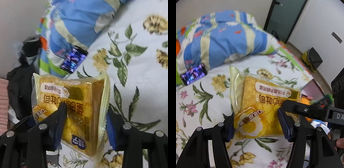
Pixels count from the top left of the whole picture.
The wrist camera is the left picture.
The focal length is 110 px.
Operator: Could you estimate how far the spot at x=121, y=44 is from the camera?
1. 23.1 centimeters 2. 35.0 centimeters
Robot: 2.
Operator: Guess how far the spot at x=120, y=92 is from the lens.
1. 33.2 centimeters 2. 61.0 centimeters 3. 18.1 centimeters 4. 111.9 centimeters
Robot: 1.
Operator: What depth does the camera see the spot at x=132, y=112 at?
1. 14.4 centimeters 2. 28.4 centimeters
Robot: 2.
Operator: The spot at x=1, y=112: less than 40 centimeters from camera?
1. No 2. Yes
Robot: 1.
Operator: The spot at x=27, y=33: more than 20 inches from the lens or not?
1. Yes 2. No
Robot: 1.
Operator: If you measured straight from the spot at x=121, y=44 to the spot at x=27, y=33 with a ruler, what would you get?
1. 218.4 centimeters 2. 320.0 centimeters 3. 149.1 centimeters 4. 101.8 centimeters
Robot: 4.
